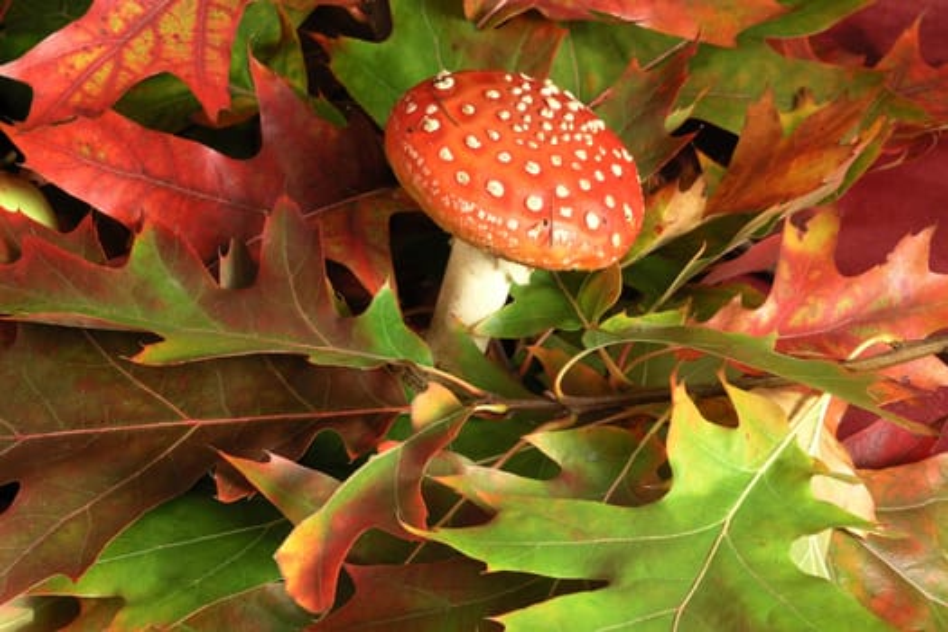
the mushroom stem located at x=470, y=293_width	2cm
the mushroom located at x=511, y=186 grasp width	7cm
